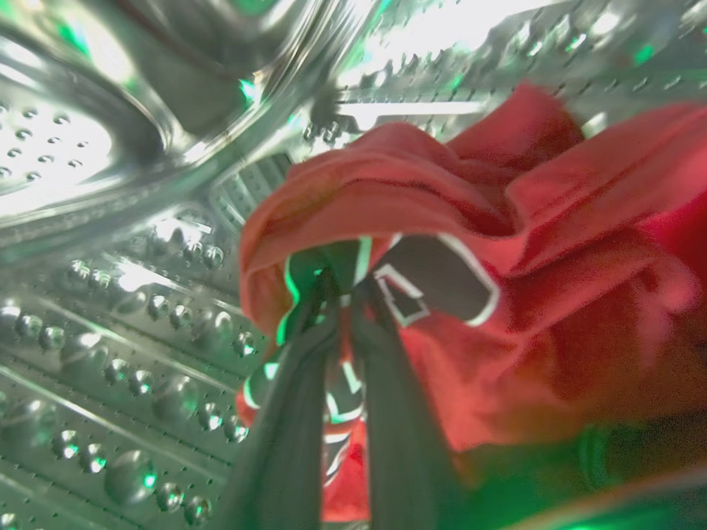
Q: I need to know if the spot at pixel column 290, row 38 is closer than 10 cm to the camera. Answer yes or no.
A: No.
Q: I need to know if the spot at pixel column 322, row 40 is closer than 60 cm to the camera. Answer yes or no.
A: Yes.
Q: I need to know if the spot at pixel column 324, row 22 is closer than 20 cm to the camera. Answer yes or no.
A: No.
Q: I need to know if the spot at pixel column 191, row 51 is closer than 10 cm to the camera. Answer yes or no.
A: No.
